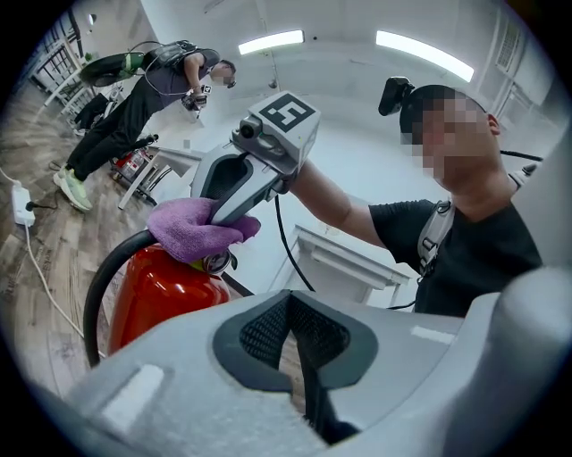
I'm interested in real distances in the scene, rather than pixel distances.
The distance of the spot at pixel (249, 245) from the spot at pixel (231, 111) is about 355cm.
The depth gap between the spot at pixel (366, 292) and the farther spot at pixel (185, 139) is 141cm.
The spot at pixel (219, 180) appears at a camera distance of 16cm.
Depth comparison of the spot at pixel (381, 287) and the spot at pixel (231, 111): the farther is the spot at pixel (231, 111).
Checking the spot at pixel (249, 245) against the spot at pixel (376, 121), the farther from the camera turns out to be the spot at pixel (376, 121).
